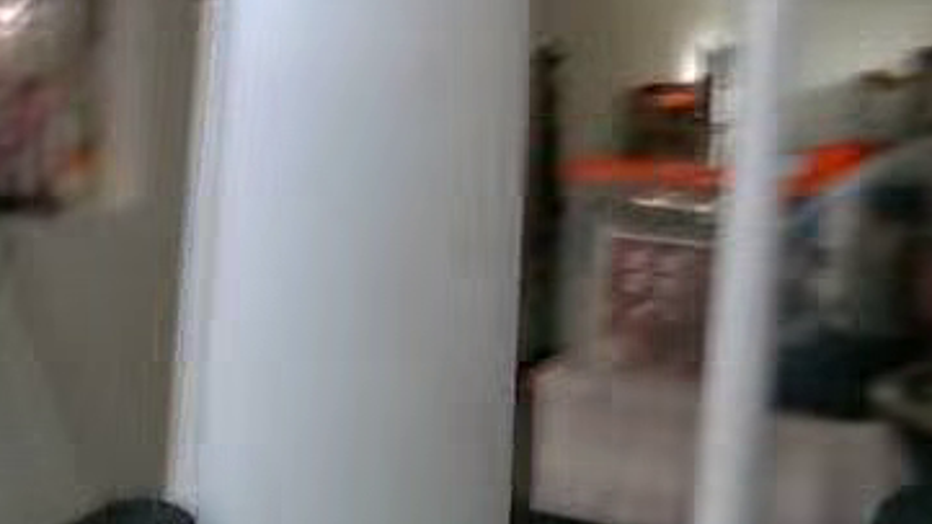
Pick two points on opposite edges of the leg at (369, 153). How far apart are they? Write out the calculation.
Actual span ≈ 2.7 cm
Opposite edges: (221, 147), (523, 161)
Span in pixels = √((523 − 221)² + (161 − 147)²) = 302 px
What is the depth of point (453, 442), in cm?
8.7
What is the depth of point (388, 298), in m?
0.084
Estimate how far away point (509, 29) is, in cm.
8.8
